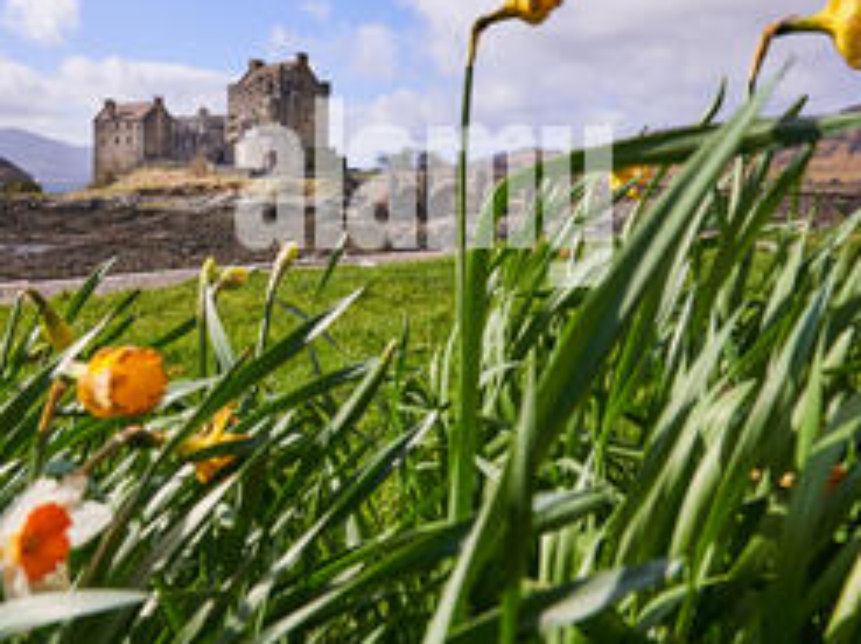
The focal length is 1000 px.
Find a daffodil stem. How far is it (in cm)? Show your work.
Position in the image: (463, 323)
Endpoints: (463, 516), (477, 26)
Size in the image = √((477 - 463)² + (516 - 26)²) = 490 px
Real size ≈ 24.0 cm
Distance = focal length × real size / size in the image = 1000 × 24.0 / 490 = 49.0 cm
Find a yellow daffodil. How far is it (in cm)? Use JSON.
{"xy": [845, 22], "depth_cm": 58.4}
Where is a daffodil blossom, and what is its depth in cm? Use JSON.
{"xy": [36, 537], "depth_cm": 46.6}
